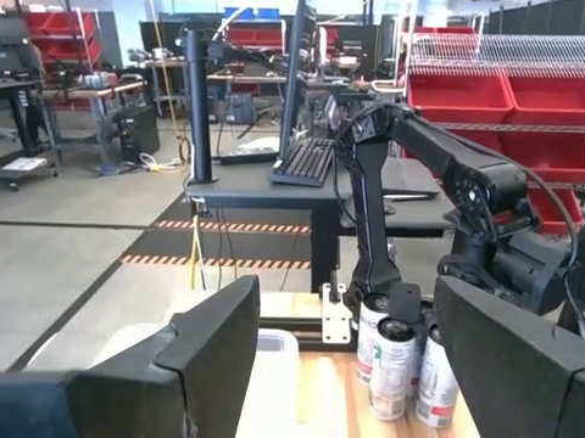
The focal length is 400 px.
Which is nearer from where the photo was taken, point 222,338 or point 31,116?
point 222,338

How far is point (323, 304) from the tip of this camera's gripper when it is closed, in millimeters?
726

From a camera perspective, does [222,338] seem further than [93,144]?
No

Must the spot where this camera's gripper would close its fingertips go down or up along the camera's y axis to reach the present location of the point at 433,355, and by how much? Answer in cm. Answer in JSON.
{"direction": "down", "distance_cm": 16.6}

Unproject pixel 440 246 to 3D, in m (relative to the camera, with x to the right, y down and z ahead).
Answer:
(1.034, 0.191, 2.695)

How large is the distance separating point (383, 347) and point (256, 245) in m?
2.317

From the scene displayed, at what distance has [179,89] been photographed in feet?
17.965

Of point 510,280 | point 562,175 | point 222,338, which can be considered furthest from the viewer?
point 562,175

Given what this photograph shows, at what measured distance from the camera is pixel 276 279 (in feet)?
7.936

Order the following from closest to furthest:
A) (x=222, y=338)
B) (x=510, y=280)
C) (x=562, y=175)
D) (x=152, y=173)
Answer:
(x=222, y=338), (x=510, y=280), (x=562, y=175), (x=152, y=173)

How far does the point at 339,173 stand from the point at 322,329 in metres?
0.584

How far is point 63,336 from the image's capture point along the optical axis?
6.638ft

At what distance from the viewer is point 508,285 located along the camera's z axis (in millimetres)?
431

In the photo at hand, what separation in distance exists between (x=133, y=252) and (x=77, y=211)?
1.059 metres

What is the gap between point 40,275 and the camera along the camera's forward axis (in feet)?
8.403

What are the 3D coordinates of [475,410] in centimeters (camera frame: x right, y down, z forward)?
(4.0, 4.2, 8.3)

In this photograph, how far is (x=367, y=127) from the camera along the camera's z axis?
578 millimetres

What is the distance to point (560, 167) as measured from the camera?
229.1cm

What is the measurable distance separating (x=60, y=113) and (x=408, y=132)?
573.1 cm

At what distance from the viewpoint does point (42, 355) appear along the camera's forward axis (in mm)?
1902

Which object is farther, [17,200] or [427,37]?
[17,200]

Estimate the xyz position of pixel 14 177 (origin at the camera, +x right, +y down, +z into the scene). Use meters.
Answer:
(-2.735, -0.413, 4.005)

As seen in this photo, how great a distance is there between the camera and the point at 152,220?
3.281 metres

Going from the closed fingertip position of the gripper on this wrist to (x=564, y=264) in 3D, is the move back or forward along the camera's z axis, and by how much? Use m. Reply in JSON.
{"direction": "forward", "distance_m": 0.279}

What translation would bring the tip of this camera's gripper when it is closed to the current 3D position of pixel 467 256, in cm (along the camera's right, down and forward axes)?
(19.2, 2.4, 34.8)

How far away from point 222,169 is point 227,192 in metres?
0.184

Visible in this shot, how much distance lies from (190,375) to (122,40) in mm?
5862
